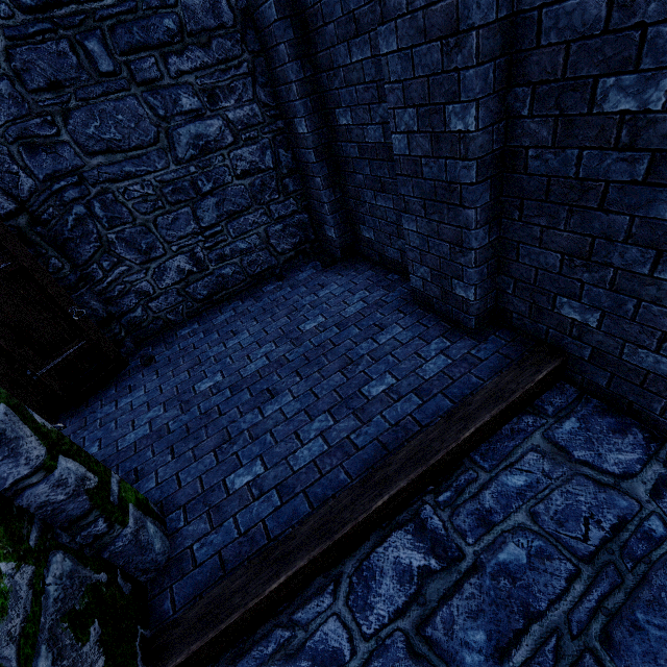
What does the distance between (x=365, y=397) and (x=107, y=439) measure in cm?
297

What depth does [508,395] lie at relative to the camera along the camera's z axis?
285 cm

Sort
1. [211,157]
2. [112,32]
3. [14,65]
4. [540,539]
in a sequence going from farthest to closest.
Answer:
[211,157], [112,32], [14,65], [540,539]

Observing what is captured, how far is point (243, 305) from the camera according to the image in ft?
17.5

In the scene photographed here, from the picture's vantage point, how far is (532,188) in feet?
8.32

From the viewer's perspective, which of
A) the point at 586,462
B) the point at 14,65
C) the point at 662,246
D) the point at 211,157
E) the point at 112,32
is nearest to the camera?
the point at 662,246

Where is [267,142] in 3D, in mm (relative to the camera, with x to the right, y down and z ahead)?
(-961, -2778, 4844)

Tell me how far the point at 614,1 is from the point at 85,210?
515cm

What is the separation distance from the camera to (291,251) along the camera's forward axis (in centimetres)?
580

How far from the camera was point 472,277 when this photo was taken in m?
3.14

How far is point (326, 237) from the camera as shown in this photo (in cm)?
558

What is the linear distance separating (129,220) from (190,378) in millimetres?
2268

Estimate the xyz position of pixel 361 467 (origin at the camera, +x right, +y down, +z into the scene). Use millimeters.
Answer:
(228, 1107, 2756)

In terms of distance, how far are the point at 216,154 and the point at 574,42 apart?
410 cm

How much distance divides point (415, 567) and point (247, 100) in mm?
5543

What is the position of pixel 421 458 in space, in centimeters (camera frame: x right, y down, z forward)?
(69, 98, 262)

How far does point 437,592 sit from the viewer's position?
2.26 metres

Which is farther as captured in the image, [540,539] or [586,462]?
[586,462]

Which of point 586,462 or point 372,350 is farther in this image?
point 372,350

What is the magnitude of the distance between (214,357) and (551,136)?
4127 millimetres

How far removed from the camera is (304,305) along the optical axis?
4.87m

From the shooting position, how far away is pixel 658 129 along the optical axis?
180cm

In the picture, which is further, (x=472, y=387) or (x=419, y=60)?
(x=472, y=387)
